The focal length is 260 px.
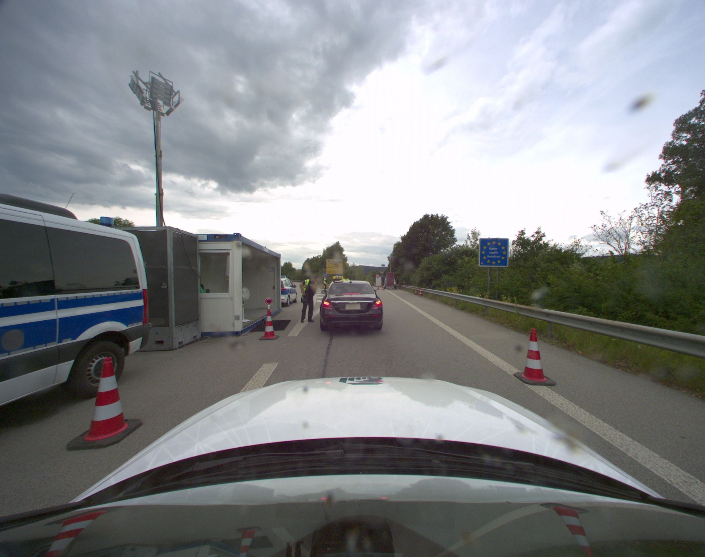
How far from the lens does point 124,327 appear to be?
12.8 feet

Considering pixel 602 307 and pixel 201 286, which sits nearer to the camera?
pixel 201 286

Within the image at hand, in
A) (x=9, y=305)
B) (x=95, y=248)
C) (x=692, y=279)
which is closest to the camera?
(x=9, y=305)

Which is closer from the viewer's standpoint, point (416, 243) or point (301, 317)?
point (301, 317)

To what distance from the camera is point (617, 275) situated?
765cm

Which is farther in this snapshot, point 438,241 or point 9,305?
point 438,241

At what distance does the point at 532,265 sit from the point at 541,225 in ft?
8.99

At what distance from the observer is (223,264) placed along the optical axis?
466 inches

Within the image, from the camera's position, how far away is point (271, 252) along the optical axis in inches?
438

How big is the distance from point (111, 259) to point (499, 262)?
49.3 feet

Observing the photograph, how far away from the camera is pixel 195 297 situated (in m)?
7.01

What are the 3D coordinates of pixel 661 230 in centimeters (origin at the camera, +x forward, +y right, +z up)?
(921, 1063, 160)

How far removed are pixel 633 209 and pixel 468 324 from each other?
7094mm

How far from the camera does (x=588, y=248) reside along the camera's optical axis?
14.5 meters

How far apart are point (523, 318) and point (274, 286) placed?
10648 millimetres

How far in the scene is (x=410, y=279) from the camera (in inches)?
1564

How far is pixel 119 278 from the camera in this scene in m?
3.93

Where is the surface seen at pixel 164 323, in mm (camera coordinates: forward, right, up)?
(5788, -4224, -1010)

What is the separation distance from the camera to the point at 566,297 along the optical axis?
9.21 metres

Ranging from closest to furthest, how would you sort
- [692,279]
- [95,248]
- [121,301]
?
[95,248] < [121,301] < [692,279]

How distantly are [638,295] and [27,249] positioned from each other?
12.4m

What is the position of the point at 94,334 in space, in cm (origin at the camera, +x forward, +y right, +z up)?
(342, -341, -74)

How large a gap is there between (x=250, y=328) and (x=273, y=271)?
551 cm
